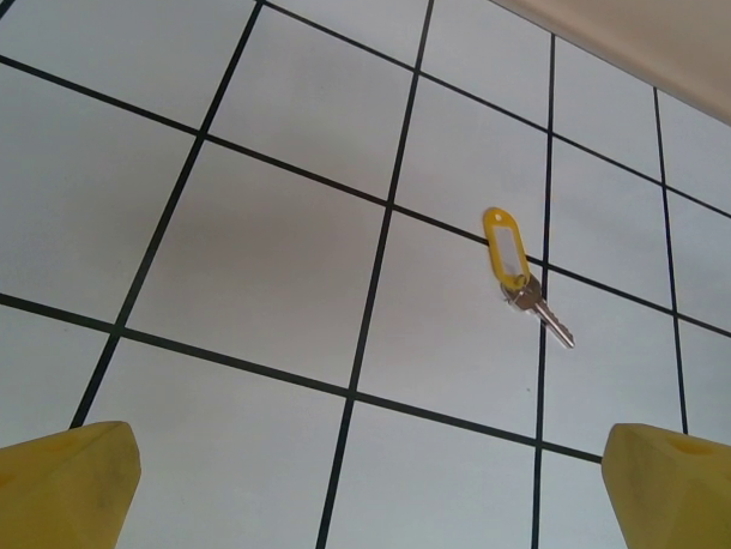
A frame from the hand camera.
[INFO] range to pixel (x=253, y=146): 23.6 centimeters
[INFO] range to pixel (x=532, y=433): 23.5 centimeters
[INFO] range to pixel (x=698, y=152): 36.9 centimeters
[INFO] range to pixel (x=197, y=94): 23.4 centimeters
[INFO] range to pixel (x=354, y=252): 23.5 centimeters
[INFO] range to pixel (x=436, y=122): 28.4 centimeters
